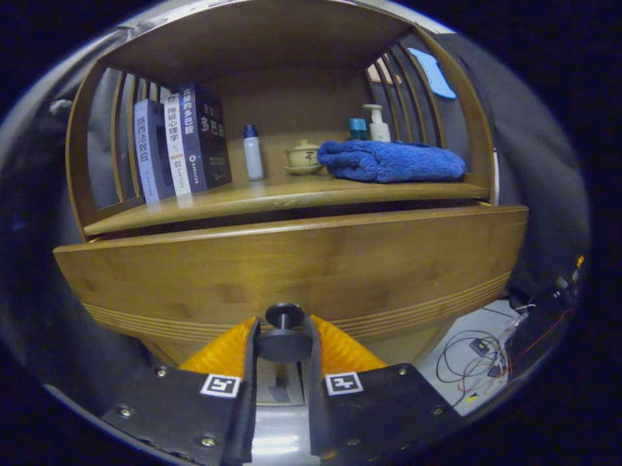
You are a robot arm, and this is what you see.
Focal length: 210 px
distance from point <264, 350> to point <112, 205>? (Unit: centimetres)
34.4 cm
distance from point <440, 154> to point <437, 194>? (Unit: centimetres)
8.3 cm
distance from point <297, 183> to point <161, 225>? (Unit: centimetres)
17.9 cm
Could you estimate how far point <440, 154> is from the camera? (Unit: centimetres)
22.5 cm
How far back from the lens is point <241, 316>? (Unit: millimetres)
155 mm
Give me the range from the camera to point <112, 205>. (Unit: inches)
9.0 in
